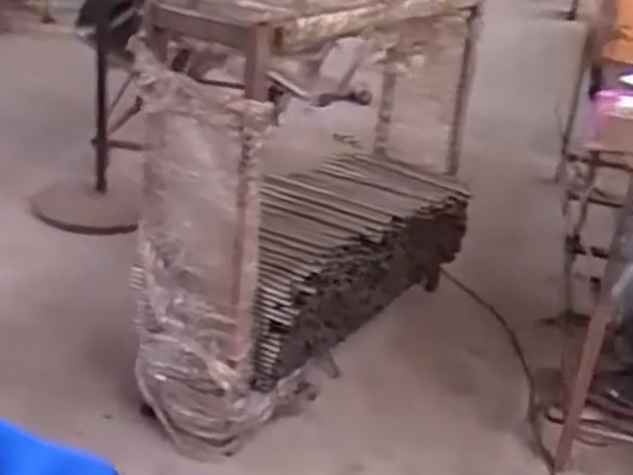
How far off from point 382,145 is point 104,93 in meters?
0.945

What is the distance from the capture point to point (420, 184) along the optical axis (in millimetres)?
2278

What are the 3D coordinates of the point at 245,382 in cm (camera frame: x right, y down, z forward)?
(-13.8, 28.2, 163.4)

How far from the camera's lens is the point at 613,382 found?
78.88 inches

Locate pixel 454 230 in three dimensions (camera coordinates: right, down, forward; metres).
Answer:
(0.343, -0.017, 2.061)

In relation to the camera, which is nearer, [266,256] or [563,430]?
[266,256]

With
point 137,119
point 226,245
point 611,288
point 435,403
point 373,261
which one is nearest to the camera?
point 226,245

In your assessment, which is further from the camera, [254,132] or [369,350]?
[369,350]

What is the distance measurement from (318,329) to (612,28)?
1.173 metres

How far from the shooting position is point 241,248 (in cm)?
155.5

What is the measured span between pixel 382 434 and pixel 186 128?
32.01 inches

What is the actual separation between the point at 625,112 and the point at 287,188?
2.639 ft

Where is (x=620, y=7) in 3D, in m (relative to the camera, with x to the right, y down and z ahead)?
(0.783, -0.593, 2.098)

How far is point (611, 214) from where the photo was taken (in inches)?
106.15

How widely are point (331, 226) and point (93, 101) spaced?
134.0cm

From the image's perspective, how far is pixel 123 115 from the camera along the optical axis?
2705 mm

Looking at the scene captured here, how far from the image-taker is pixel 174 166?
1.545 meters

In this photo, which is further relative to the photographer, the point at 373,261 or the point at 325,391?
the point at 325,391

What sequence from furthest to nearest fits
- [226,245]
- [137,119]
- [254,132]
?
[137,119], [226,245], [254,132]

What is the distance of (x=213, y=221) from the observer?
5.124 ft

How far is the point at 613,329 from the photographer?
6.943 feet

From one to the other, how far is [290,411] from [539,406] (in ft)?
2.006

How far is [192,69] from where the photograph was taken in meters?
1.508
